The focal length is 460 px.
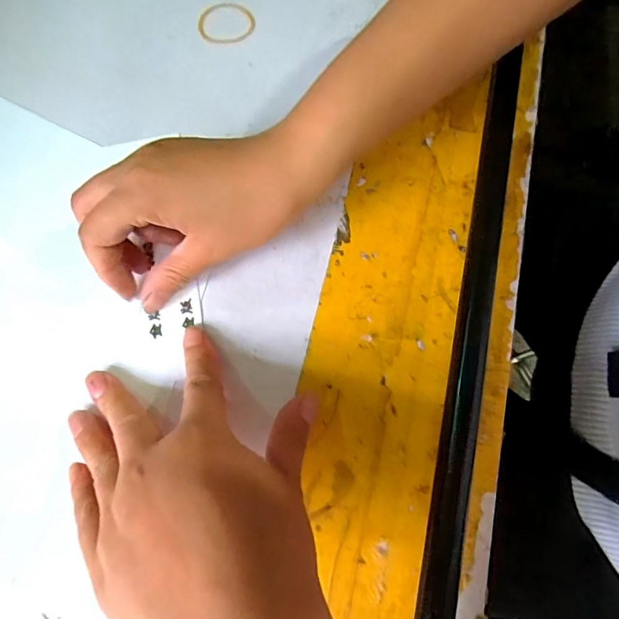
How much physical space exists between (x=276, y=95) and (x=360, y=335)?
18.0 centimetres

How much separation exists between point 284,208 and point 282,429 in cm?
11.2

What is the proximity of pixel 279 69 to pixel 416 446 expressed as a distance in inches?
10.57

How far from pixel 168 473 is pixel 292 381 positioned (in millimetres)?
93

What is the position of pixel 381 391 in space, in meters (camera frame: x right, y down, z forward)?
(0.040, 0.045, 0.252)

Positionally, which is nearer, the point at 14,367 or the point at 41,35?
the point at 14,367

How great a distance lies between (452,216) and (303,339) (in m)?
0.119

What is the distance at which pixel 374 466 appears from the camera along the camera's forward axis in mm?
240

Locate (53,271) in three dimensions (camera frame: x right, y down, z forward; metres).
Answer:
(-0.152, -0.023, 0.285)

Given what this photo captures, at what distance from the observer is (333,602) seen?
22.3 centimetres

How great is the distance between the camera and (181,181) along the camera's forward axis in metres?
0.223

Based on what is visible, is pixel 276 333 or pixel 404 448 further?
pixel 276 333

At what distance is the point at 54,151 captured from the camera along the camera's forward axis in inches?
12.28

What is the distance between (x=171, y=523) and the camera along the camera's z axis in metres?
0.163

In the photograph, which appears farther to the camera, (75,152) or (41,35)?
(41,35)

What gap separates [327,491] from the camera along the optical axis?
0.783ft

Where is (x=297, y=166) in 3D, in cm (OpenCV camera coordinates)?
(-0.6, -7.2, 23.3)

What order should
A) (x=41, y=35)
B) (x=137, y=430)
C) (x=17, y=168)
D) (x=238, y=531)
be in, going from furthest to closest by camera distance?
1. (x=41, y=35)
2. (x=17, y=168)
3. (x=137, y=430)
4. (x=238, y=531)

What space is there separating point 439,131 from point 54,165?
0.250 metres

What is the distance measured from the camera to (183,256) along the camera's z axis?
25.4cm

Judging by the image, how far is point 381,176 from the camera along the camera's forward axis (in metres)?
0.293

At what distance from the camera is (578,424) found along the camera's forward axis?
0.355 metres

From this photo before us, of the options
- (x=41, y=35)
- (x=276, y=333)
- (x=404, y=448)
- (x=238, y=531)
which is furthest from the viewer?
(x=41, y=35)
